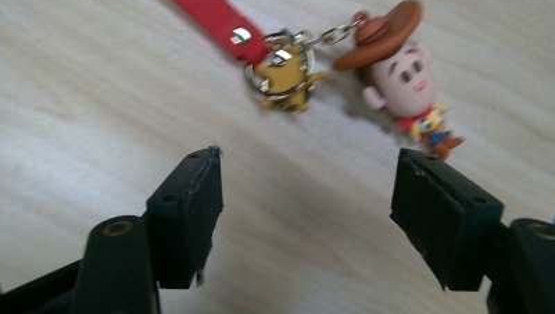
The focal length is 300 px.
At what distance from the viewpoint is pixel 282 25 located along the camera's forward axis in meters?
0.140

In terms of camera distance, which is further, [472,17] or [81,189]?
[472,17]

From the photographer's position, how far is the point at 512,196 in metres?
0.149

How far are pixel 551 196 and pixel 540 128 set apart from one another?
3.5cm

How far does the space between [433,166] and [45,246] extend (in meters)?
0.152

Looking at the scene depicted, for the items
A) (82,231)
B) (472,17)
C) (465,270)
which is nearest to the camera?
(465,270)

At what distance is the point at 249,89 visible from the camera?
138mm

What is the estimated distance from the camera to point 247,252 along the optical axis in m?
0.135

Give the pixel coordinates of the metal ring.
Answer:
[283,68]

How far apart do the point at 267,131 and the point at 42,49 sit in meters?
0.102

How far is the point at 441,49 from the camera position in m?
0.148

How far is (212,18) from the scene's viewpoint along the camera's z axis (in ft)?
0.428

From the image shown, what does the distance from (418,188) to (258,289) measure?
0.282ft

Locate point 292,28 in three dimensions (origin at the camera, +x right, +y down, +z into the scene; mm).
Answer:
(7, -60, 141)

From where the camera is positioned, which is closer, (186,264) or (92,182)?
(186,264)

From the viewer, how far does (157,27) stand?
134mm

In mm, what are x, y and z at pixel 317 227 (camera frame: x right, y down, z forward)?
(18, 32, 139)

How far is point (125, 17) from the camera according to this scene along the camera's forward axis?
13.3cm
